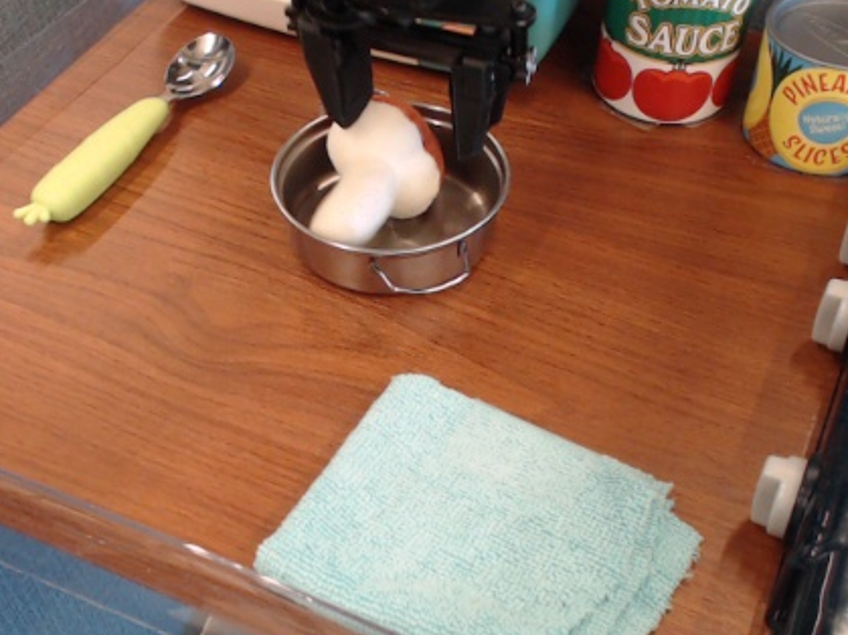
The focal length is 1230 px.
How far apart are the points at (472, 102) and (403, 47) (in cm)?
3.5
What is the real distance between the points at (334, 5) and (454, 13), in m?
0.056
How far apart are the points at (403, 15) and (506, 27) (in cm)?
3.8
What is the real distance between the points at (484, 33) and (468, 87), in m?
0.020
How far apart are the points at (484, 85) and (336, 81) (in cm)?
6.6
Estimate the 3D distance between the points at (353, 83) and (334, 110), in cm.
1.3
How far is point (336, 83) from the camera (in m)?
0.487
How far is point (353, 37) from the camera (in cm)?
47.7
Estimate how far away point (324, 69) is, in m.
0.483
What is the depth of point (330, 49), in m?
0.473
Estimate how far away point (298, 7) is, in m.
0.480
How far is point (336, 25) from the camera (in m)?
0.473
